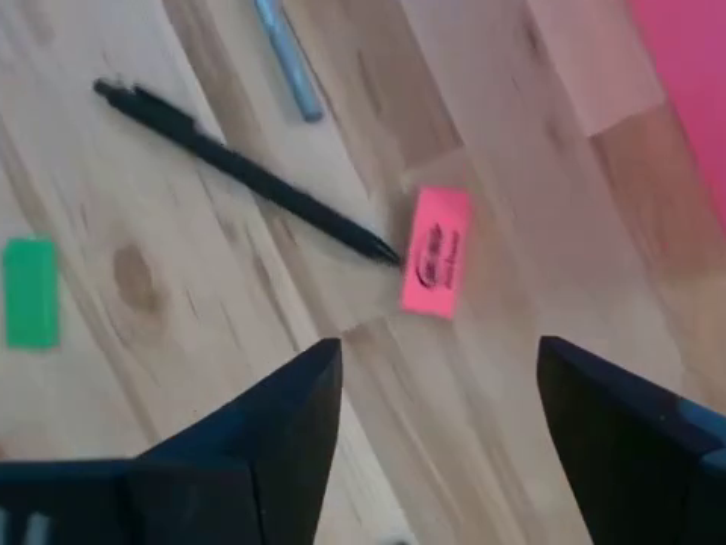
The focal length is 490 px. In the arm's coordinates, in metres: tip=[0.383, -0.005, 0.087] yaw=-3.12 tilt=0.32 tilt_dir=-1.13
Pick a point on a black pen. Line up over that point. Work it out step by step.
Black pen: at (247, 171)
Going straight down, the gripper lands at: (456, 304)
Offset right in the image ≈ -0.084 m
Offset up in the image ≈ 0.054 m
Image right, in the arm's axes = (cos(yaw), sin(yaw)) = (cos(-3.12), sin(-3.12)) = (-1.000, -0.022)
Image up, in the arm's axes = (-sin(yaw), cos(yaw)) = (0.022, -1.000)
Move = offset right · image right + offset up · image up = -0.084 · (-1.000, -0.022) + 0.054 · (0.022, -1.000) = (0.085, -0.052) m
New position = tip + move = (0.383, -0.005) + (0.085, -0.052) = (0.468, -0.057) m
Length of the move = √(0.085² + (-0.052)²) = 0.100 m
Lined up before moving (within 0.02 m)? 0.100 ≥ 0.02, so no
